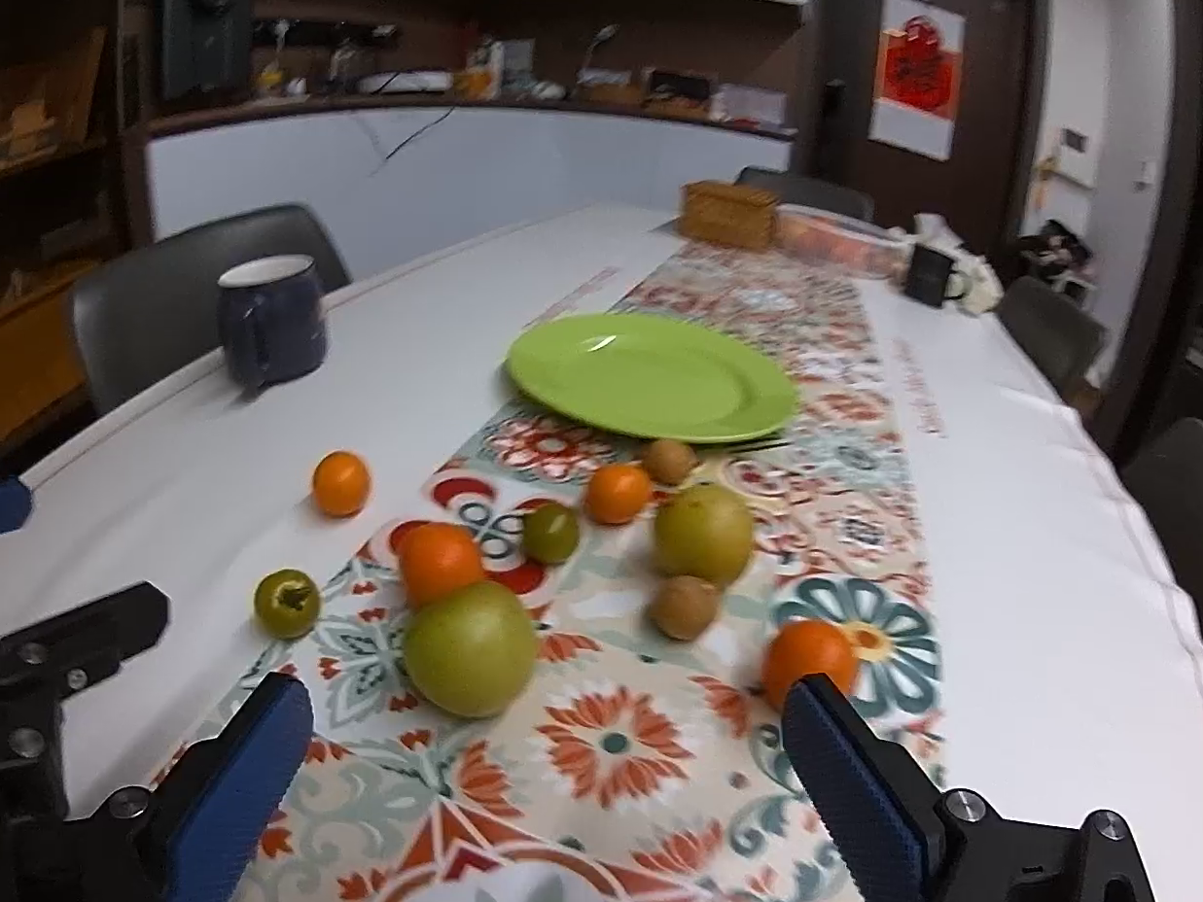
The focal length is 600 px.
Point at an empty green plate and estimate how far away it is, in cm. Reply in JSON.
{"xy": [650, 375], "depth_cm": 45.5}
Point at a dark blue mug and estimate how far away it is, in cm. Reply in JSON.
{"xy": [270, 320], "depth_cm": 39.7}
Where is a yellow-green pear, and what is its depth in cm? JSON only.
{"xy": [703, 534], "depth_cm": 25.1}
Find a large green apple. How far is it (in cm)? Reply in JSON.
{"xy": [470, 647], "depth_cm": 19.4}
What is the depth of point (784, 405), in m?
0.40
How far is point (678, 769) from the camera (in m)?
0.20
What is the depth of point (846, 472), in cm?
37.1
